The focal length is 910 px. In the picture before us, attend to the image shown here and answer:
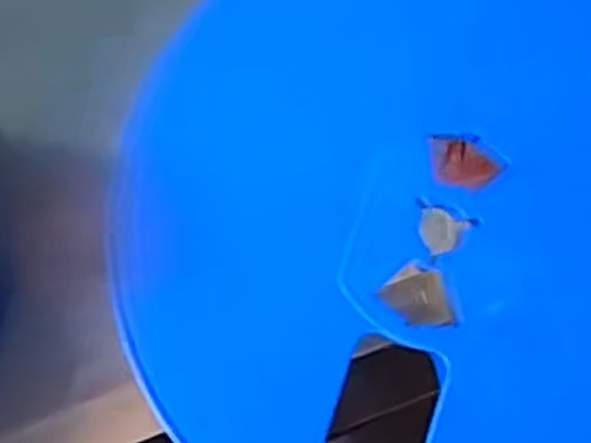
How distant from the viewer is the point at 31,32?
1.492 ft

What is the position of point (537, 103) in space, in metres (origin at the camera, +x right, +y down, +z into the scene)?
(0.066, -0.032, 0.251)

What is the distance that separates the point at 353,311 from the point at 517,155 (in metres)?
0.062

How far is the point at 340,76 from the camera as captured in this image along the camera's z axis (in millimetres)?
244

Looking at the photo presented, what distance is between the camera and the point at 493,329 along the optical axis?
0.244m

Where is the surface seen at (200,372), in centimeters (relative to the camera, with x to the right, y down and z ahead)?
(-2.5, 3.9, 23.5)

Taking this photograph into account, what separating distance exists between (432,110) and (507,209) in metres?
0.034

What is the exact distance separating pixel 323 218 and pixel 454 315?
1.71 inches

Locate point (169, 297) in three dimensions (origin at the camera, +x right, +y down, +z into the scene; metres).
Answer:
(-0.033, 0.019, 0.235)

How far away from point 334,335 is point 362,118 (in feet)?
0.190

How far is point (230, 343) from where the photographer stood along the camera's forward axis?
9.35 inches

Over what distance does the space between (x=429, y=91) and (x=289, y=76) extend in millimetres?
38

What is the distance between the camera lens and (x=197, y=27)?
0.239 m

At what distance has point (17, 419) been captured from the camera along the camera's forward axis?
377 mm

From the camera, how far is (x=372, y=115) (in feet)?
0.803

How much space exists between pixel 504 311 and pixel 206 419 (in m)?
0.083

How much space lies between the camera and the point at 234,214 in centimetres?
24.1

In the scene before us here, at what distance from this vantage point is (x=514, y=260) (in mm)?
248
